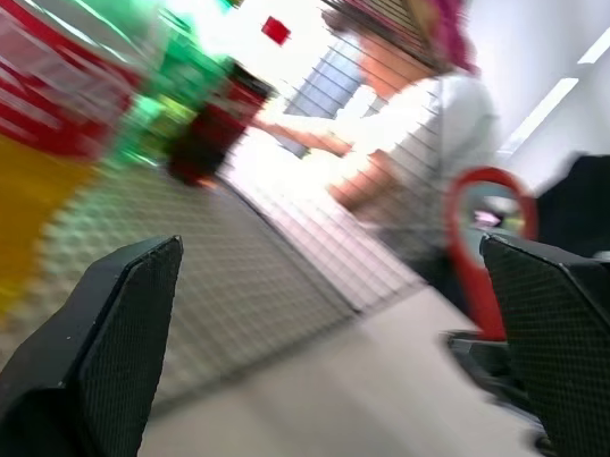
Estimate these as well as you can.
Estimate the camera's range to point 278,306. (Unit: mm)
About 310 mm

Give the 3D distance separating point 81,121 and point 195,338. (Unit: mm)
About 130 mm

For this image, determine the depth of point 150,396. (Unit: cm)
About 8.1 cm

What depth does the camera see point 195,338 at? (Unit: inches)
About 9.0 in

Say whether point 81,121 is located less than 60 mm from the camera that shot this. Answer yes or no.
No

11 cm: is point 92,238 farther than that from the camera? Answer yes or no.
Yes

